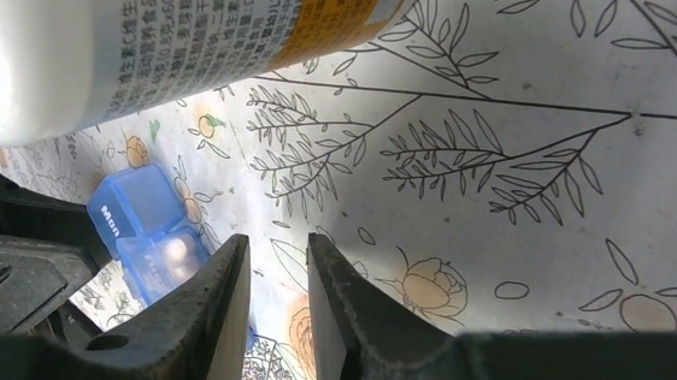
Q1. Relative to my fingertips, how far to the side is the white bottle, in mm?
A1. left 25

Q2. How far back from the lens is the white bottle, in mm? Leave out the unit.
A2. 53

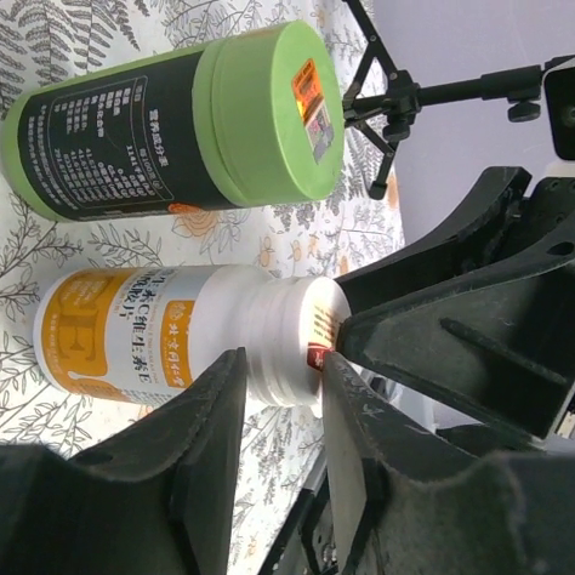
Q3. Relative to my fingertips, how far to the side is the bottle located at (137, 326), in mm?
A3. left 45

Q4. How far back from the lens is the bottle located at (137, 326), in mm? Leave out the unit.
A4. 164

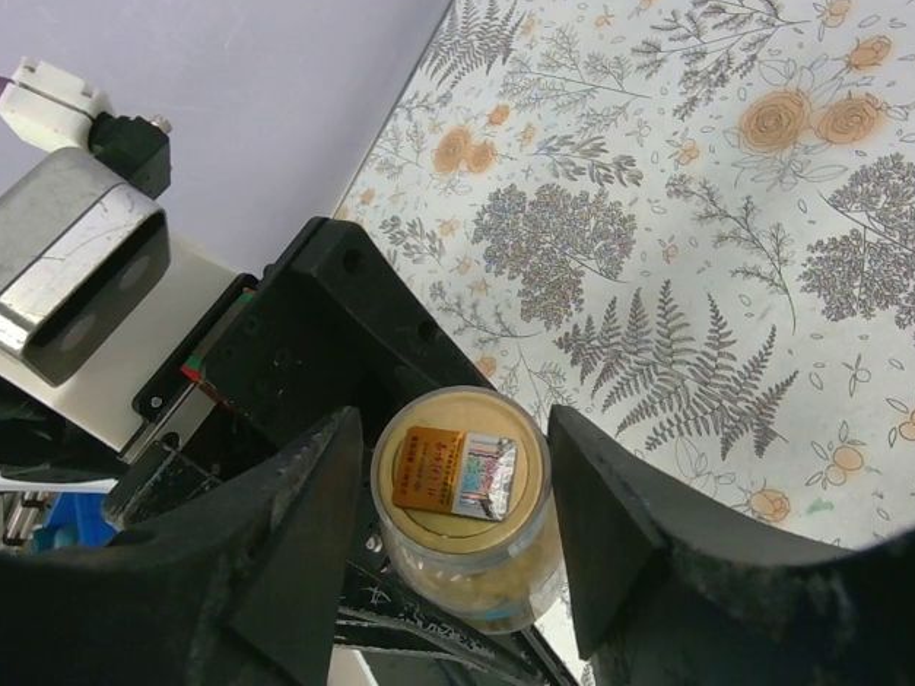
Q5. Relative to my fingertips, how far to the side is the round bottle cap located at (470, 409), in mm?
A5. right 4

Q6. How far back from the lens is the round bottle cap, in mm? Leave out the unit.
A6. 141

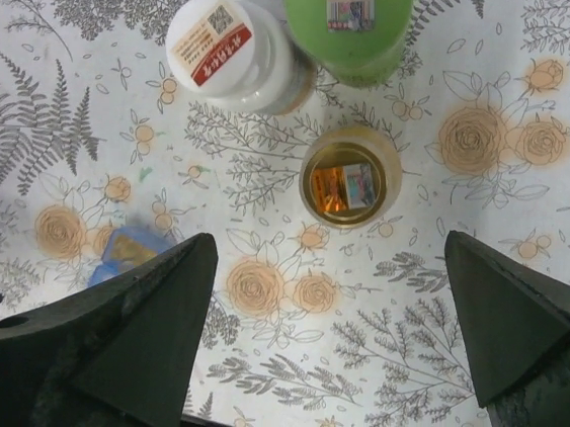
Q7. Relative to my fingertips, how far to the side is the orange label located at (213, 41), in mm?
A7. left 46

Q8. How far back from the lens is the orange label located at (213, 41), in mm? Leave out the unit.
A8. 171

